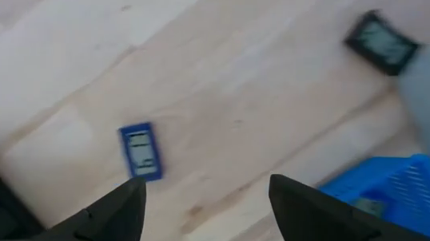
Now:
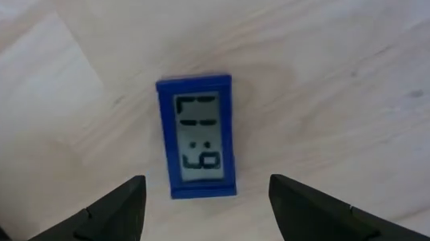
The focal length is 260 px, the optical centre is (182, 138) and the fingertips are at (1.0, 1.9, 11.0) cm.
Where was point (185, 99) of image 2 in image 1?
[132, 135]
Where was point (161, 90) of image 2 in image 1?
[120, 132]
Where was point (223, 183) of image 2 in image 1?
[155, 174]
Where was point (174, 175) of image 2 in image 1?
[133, 173]
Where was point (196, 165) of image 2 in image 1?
[142, 166]
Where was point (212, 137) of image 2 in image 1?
[147, 151]
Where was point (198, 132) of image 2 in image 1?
[140, 149]
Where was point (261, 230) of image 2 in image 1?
[182, 199]
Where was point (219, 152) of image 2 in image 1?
[153, 158]
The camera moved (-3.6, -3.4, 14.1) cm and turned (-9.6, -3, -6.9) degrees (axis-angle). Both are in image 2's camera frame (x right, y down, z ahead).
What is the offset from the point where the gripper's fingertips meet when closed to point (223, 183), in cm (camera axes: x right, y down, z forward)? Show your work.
Match in image 1: (155, 174)
Lens distortion: small
Without the rotation = (155, 174) rotated by (9.6, 3, 6.9) degrees = (167, 128)
Disparity in x = 167 - 223 = -56 px
Pixels from centre = 167 - 182 = -15 px
Depth = (focal length × move right - pixels from centre × move ahead) / disparity = (260 × (-3.6) - (-15) × 14.1) / (-56) = (-936 - (-211.5)) / (-56) = -724.5 / (-56) = 12.9 cm
Right of the camera = (x - centre x) × depth / focal length = (223 - 182) × 12.9 / 260 = 2.0 cm
Down from the camera = (y - centre y) × depth / focal length = (183 - 138) × 12.9 / 260 = 2.2 cm
From the fingertips = (right, down, depth) - fingertips = (2.0, 2.2, 12.9) - (1.0, 1.9, 11.0) = (1.0, 0.3, 1.9) cm
Between the fingers? no
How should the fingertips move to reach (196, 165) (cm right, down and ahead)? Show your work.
Match in image 1: (142, 166)
Lens distortion: small
Without the rotation = (142, 166) rotated by (9.6, 3, 6.9) degrees = (155, 118)
Disparity in y = 118 - 165 = -47 px
Pixels from centre = 118 - 138 = -20 px
Depth = (focal length × move down - pixels from centre × move ahead) / disparity = (260 × (-3.4) - (-20) × 14.1) / (-47) = (-884 - (-282)) / (-47) = -602 / (-47) = 12.8 cm
Right of the camera = (x - centre x) × depth / focal length = (196 - 182) × 12.8 / 260 = 0.7 cm
Down from the camera = (y - centre y) × depth / focal length = (165 - 138) × 12.8 / 260 = 1.3 cm
From the fingertips = (right, down, depth) - fingertips = (0.7, 1.3, 12.8) - (1.0, 1.9, 11.0) = (-0.3, -0.6, 1.8) cm
Between the fingers? no
